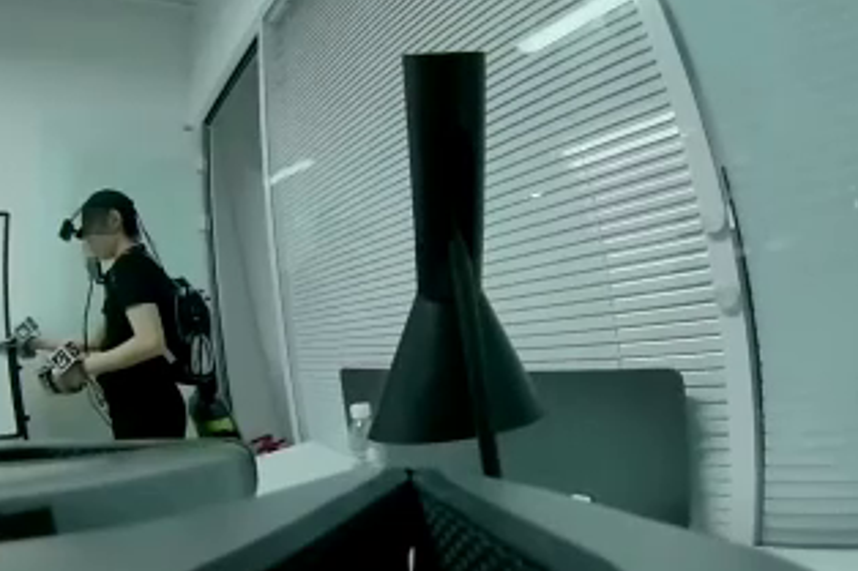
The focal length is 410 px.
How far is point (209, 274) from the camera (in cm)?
202.7
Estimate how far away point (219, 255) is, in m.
2.044
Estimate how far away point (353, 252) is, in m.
1.021
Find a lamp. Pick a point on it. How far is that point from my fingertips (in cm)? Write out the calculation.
Where the fingertips would meet: at (399, 470), depth ≈ 10.7 cm
Lamp: at (457, 383), depth ≈ 25.1 cm
Ahead = object depth − fingertip depth = 25.1 − 10.7 = 14.4 cm
Right of the fingertips ≈ 2.7 cm
Down from the fingertips ≈ 1.4 cm
Total distance = √(ahead² + right² + down²) = √(14.4² + 2.7² + 1.4²) = 14.7 cm
